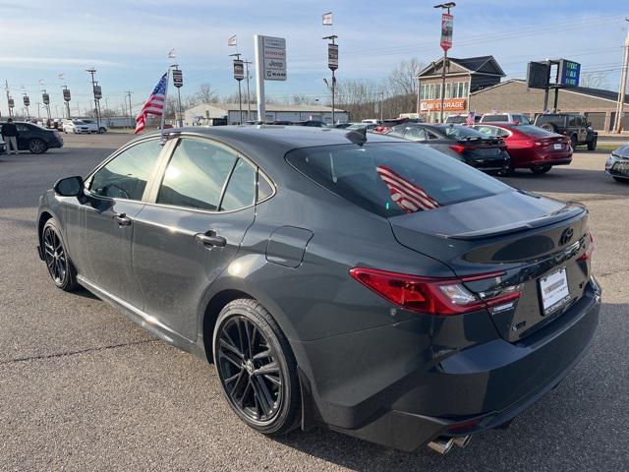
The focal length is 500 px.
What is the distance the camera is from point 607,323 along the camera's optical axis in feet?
13.3

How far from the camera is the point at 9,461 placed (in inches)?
97.8

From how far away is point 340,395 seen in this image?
2215 mm

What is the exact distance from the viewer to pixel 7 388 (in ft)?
10.4

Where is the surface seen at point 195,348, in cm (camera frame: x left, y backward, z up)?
(72, -303, -68)

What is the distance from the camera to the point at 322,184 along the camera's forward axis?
99.1 inches

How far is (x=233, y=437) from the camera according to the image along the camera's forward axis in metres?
2.70

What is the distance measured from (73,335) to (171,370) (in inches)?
42.1

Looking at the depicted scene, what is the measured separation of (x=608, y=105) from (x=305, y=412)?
67.4 m

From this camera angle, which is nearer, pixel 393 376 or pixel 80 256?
pixel 393 376

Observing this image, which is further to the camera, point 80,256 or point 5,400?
point 80,256

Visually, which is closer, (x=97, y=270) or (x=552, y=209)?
(x=552, y=209)

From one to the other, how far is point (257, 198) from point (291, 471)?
4.54 ft

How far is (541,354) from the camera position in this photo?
7.35 ft

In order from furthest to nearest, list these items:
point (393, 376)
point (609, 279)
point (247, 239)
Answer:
point (609, 279)
point (247, 239)
point (393, 376)

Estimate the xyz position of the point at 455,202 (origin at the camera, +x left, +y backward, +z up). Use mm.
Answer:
(-758, -2686, 182)

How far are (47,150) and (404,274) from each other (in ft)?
96.4

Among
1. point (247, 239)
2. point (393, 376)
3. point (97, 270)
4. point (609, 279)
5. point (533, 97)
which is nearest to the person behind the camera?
point (393, 376)

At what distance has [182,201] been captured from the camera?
10.3 feet

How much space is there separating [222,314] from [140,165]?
5.05ft

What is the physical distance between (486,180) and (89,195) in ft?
10.1

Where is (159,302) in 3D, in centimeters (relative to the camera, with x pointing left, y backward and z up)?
(100, -323, -43)

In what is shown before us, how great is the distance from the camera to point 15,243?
6.86m
